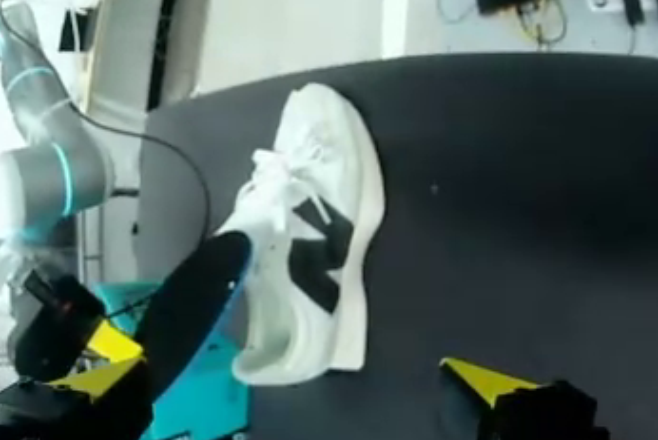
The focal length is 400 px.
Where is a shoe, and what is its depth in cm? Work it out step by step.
Pixel: (312, 204)
Opposite edges: (302, 88), (302, 381)
Size in pixels = 381 - 88 = 293 px
Physical size ≈ 27.6 cm
Depth = focal length * physical size / size in pixels = 400 * 27.6 / 293 = 37.7 cm
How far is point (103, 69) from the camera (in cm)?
287.9
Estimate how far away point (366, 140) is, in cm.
35.8
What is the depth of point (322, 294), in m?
0.342
